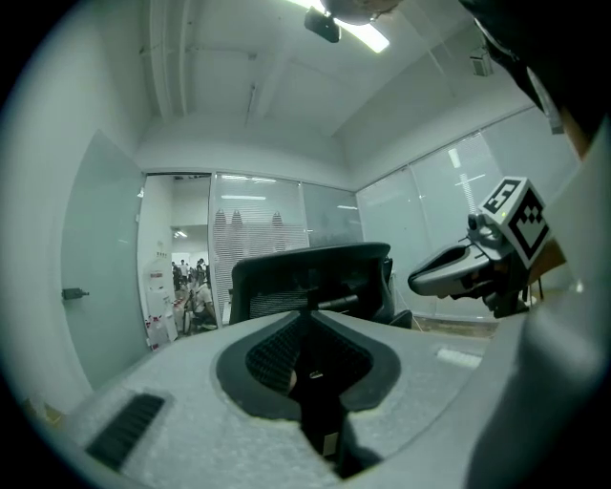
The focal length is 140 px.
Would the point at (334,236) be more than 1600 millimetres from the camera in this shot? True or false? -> true
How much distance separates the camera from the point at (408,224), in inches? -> around 73.0 inches
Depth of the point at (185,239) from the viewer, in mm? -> around 1463 millimetres
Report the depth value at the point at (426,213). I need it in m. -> around 1.616 metres
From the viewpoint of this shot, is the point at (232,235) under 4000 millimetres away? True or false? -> true
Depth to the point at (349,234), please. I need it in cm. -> around 243.5 centimetres
